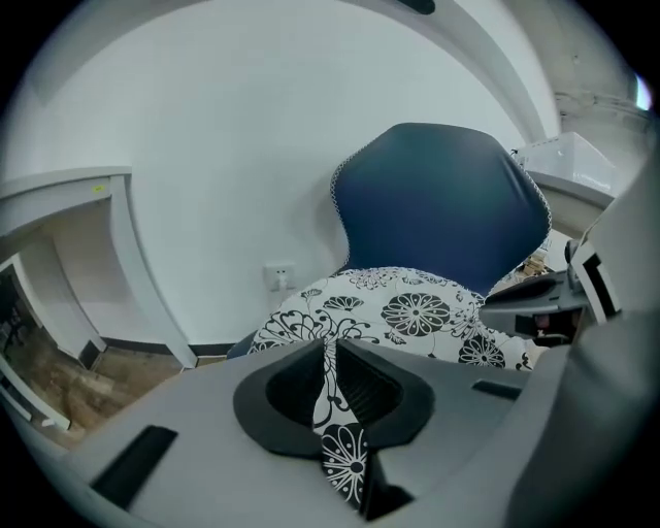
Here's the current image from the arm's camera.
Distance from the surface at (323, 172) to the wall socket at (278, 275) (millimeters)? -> roughly 310 millimeters
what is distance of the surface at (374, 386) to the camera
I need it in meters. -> 0.064 meters.
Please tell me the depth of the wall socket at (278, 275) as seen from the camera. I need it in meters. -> About 0.440 meters from the camera.
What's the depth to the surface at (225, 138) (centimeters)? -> It's 27.2 centimeters away.
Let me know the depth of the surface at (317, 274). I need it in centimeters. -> Around 47.1 centimeters.
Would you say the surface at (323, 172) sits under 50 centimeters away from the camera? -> Yes.
